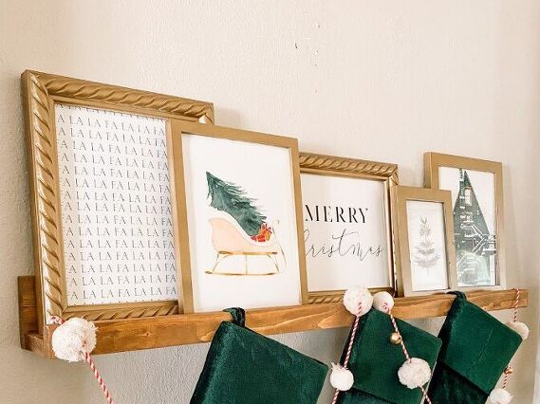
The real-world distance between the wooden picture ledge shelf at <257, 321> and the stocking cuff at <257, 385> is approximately 0.11 m.
